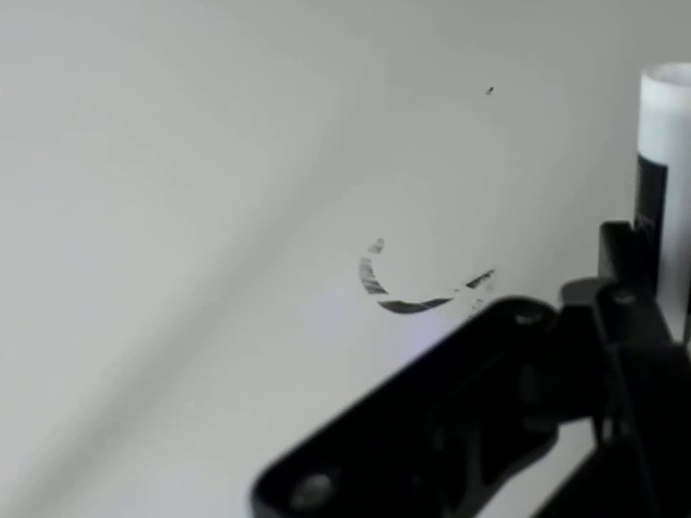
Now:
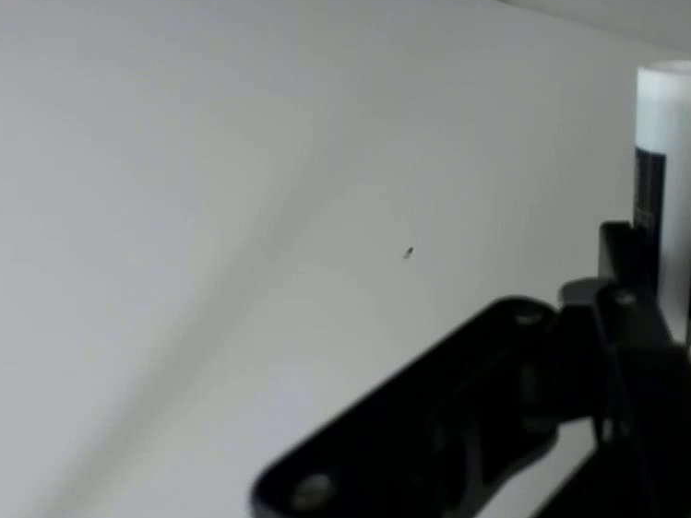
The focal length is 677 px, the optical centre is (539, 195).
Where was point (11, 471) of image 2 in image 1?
[186, 204]
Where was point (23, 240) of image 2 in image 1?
[177, 49]
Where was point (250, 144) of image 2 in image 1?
out of view
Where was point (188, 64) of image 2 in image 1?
out of view
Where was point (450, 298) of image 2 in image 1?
[526, 129]
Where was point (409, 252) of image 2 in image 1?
[491, 93]
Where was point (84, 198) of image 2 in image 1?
[222, 25]
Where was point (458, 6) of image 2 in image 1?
out of view
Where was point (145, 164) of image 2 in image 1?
[269, 5]
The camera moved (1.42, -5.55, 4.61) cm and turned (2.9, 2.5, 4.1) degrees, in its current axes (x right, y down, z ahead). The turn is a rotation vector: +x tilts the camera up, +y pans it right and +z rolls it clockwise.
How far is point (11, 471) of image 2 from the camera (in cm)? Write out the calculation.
Match in image 1: (186, 204)
Lens distortion: small
Corrected for the turn = (186, 204) rotated by (-2.9, -2.5, -4.1) degrees = (149, 266)
Disparity in y = 266 - 471 = -205 px
Pixels from centre = 266 - 195 = 71 px
Depth = (focal length * move down - pixels from centre * move ahead) / disparity = (677 * (-5.55) - 71 * 4.61) / (-205) = (-3757.35 - 327.31) / (-205) = -4084.66 / (-205) = 19.9 cm
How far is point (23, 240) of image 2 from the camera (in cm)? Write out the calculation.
Match in image 1: (177, 49)
Lens distortion: small
Corrected for the turn = (177, 49) rotated by (-2.9, -2.5, -4.1) degrees = (133, 109)
Disparity in y = 109 - 240 = -131 px
Pixels from centre = 109 - 195 = -86 px
Depth = (focal length * move down - pixels from centre * move ahead) / disparity = (677 * (-5.55) - (-86) * 4.61) / (-131) = (-3757.35 - (-396.46)) / (-131) = -3360.89 / (-131) = 25.7 cm
